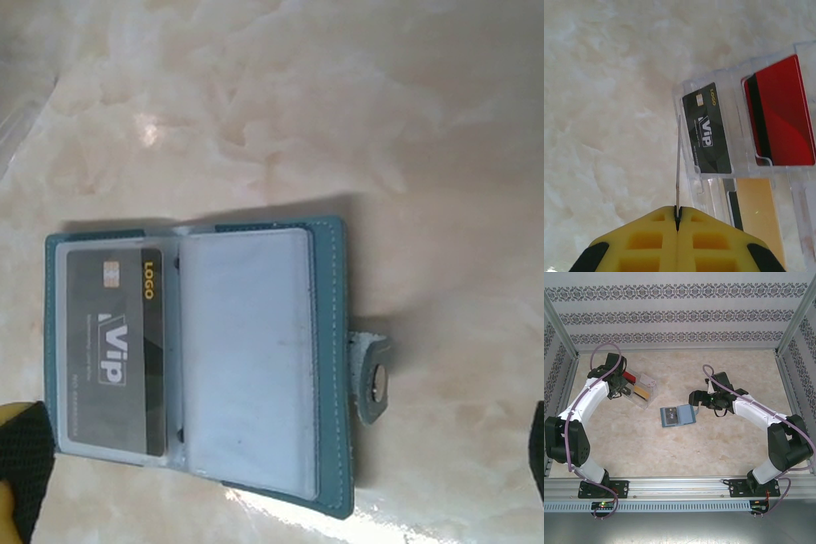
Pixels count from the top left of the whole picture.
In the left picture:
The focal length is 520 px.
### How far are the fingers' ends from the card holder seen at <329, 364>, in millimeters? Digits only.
88

